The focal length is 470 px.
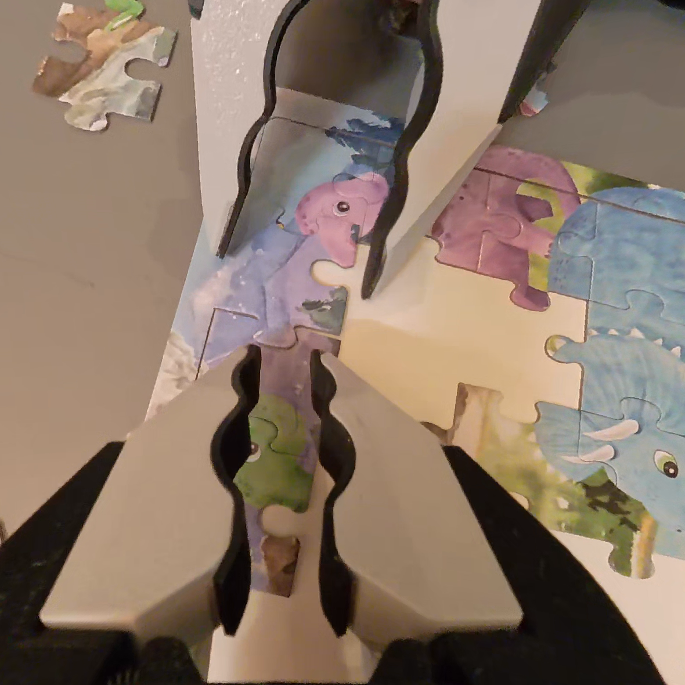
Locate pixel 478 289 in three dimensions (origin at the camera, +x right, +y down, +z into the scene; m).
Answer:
(0.051, -0.018, 0.193)

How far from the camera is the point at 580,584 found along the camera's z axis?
69 mm

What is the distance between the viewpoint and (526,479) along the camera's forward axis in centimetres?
17.1

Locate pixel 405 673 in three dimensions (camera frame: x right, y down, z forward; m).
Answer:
(0.008, 0.041, 0.054)

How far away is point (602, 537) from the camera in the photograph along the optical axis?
16.9cm

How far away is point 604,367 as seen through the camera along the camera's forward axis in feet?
0.631

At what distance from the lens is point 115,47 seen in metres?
0.197

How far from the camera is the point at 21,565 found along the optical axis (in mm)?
62

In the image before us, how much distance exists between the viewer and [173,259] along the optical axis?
0.173 metres

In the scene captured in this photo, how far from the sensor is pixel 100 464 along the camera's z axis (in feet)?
0.273

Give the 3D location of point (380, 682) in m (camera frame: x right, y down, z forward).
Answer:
(0.004, 0.042, 0.053)

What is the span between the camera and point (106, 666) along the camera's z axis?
51mm
